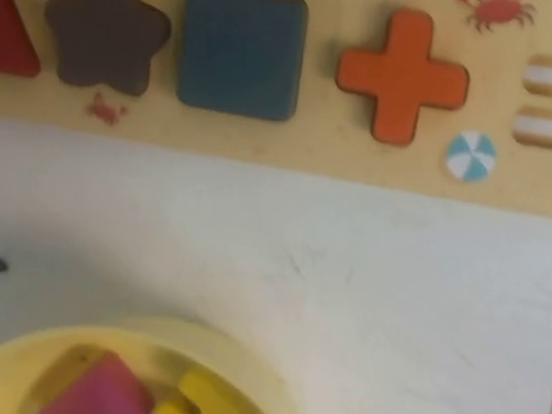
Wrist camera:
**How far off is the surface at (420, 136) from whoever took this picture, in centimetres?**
Roughly 23.9 centimetres

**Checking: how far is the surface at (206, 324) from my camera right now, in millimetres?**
Roughly 265 millimetres

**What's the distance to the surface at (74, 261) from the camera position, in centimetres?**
Roughly 27.0 centimetres

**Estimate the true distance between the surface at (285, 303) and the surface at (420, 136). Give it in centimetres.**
Roughly 6.6 centimetres

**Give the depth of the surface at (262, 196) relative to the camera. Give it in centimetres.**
Roughly 25.5 centimetres

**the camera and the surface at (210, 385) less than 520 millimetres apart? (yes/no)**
Yes

